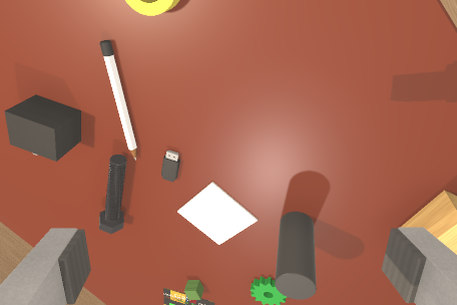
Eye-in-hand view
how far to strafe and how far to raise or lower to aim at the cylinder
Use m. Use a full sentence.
For the TCP to aim directly at the cylinder, the required in-plane correction is 0.076 meters right and 0.136 meters down.
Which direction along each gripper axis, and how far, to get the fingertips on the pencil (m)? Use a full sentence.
The gripper-frame move from the fingertips to the pencil is 0.102 meters left, 0.008 meters up and 0.236 meters forward.
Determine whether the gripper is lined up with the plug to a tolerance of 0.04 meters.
No.
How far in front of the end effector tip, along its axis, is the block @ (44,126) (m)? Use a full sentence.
Ignoring sideways offset, the block @ (44,126) is ahead of the fingertips along the tool axis by 0.224 meters.
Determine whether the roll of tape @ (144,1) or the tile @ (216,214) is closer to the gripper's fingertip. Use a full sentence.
The hand is nearer to either the roll of tape or the tile @ (216,214), and that one is the roll of tape.
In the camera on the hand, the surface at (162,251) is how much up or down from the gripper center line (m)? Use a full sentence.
In the end effector frame, the vertical misalignment between the approach axis and the surface at (162,251) is 0.232 meters down.
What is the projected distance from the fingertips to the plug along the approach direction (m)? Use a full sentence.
The forward distance from the fingertips along the gripper's pointing direction to the plug is 0.242 meters.
